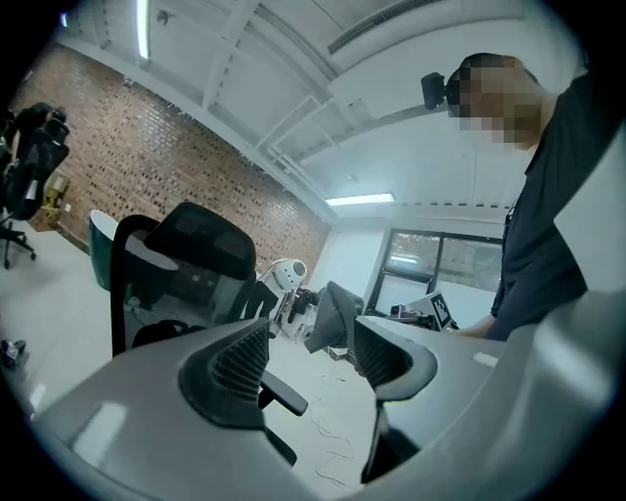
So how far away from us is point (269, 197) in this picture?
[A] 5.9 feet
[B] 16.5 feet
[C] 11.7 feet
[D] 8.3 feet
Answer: [D]
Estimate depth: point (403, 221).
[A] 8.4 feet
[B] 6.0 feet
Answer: [A]
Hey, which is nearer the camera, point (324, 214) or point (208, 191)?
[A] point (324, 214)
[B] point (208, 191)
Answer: [B]
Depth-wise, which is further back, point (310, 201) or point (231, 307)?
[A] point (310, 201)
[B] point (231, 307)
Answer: [A]
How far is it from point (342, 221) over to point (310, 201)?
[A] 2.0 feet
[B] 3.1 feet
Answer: [B]
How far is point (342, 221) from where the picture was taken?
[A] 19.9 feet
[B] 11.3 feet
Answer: [B]
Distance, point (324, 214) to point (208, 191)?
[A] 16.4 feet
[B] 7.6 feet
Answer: [B]
